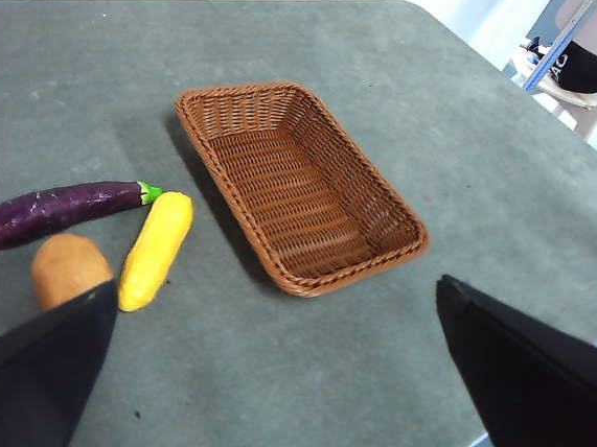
[request] Quick one: depth of the rounded orange-brown potato? Roughly is fine.
[reply] about 15 in
[request] Quick one: depth of the yellow corn cob? Roughly is fine.
[reply] about 17 in
[request] Quick one: depth of the shallow reddish-brown woven wicker basket? Roughly is fine.
[reply] about 23 in
[request] is the yellow corn cob thinner than 2 in across
Reply YES or NO.
[reply] YES
[request] How much does the yellow corn cob measure along its longest side? Roughly is fine.
[reply] about 5 in
